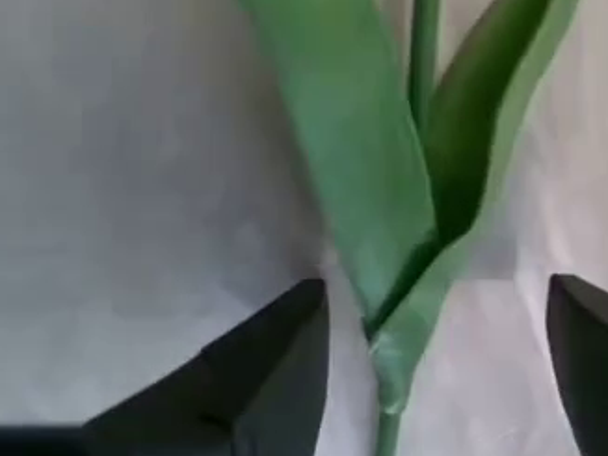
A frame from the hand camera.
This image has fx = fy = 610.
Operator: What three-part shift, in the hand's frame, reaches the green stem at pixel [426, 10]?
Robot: 0.002 m to the left, then 0.051 m up, then 0.008 m forward
